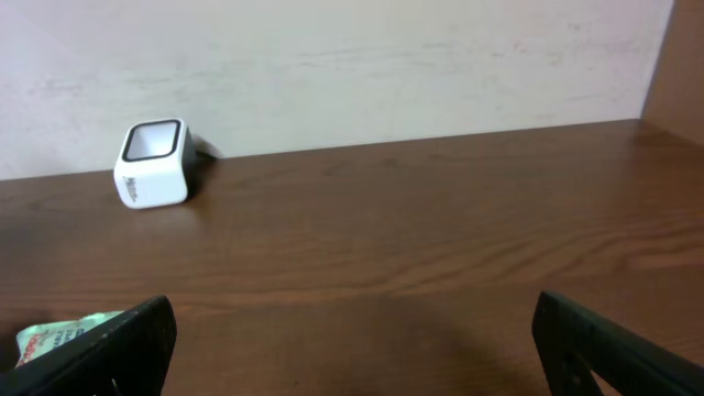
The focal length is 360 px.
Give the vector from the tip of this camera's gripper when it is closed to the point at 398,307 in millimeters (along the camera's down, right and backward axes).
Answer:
(60, 43, -209)

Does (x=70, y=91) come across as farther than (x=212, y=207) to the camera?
Yes

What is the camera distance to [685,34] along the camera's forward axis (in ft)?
1.716

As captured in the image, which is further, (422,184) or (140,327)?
(422,184)

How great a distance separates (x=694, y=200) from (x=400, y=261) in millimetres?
344

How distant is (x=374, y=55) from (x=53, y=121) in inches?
20.41

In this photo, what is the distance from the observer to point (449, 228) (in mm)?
392

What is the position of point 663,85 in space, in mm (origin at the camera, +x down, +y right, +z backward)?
(-177, 502, -563)

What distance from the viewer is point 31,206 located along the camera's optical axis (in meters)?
0.520

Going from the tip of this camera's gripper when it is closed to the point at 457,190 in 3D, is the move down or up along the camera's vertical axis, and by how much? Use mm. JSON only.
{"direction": "up", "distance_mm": 42}

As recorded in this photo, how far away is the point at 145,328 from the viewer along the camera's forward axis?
80mm

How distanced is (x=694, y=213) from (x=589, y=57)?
11.83 inches

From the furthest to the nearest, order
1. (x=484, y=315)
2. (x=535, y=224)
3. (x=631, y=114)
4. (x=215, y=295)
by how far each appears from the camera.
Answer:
1. (x=631, y=114)
2. (x=535, y=224)
3. (x=215, y=295)
4. (x=484, y=315)

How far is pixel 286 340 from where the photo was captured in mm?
284

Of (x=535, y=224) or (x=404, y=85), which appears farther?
(x=404, y=85)

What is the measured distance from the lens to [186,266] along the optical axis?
0.373 meters

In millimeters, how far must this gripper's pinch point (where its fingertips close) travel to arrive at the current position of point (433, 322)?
214

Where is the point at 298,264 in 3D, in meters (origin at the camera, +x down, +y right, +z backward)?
(0.069, -0.051, -0.361)

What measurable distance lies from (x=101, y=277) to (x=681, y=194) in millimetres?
650

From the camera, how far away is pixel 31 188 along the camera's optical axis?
57.2 centimetres

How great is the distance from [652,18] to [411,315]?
0.602 metres

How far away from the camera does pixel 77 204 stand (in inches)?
20.24

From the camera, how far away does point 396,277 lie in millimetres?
334

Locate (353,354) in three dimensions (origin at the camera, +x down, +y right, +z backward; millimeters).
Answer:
(119, 4, -268)

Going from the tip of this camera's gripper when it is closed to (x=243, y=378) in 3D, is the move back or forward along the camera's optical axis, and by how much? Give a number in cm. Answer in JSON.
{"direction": "forward", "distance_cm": 16.5}

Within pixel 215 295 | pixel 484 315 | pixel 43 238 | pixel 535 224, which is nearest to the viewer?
pixel 484 315

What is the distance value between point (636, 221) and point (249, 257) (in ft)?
1.350
